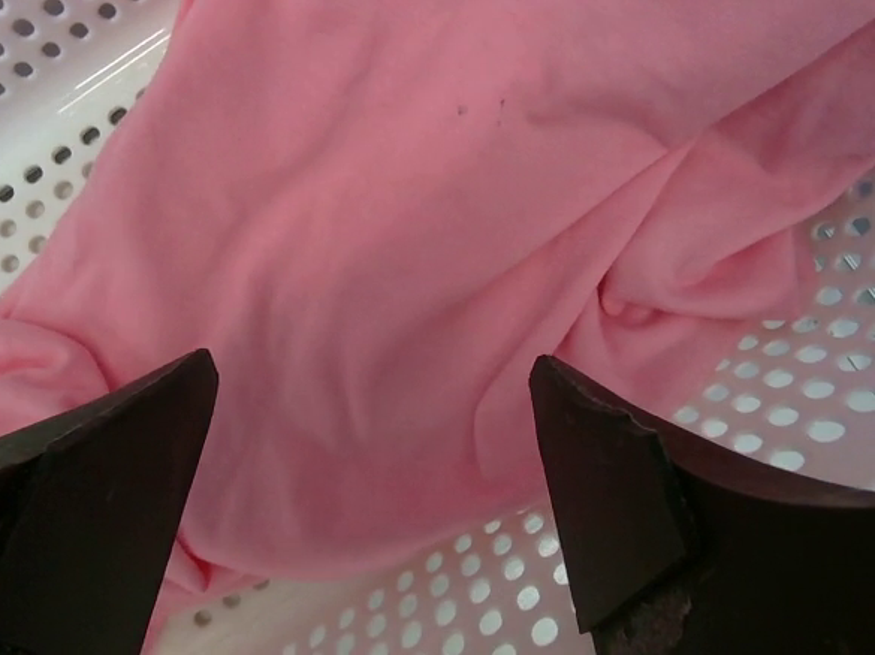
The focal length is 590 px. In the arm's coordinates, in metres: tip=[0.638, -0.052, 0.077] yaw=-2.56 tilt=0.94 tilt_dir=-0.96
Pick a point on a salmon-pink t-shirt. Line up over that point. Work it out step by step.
Salmon-pink t-shirt: pixel (412, 237)
Spot straight below the gripper: (381, 363)
Offset right in the image ≈ 0.009 m
Offset up in the image ≈ 0.039 m
Image right, in the arm's axes = (cos(yaw), sin(yaw)) = (cos(-2.56), sin(-2.56)) = (-0.836, -0.549)
Image up, in the arm's axes = (-sin(yaw), cos(yaw)) = (0.549, -0.836)
Move = offset right × image right + offset up × image up = 0.009 × (-0.836, -0.549) + 0.039 × (0.549, -0.836) = (0.014, -0.038) m
Goal = tip + move = (0.638, -0.052) + (0.014, -0.038) = (0.652, -0.090) m
Distance to move = √(0.014² + (-0.038)²) = 0.040 m
Already lined up (within 0.02 m)? 0.040 ≥ 0.02, so no
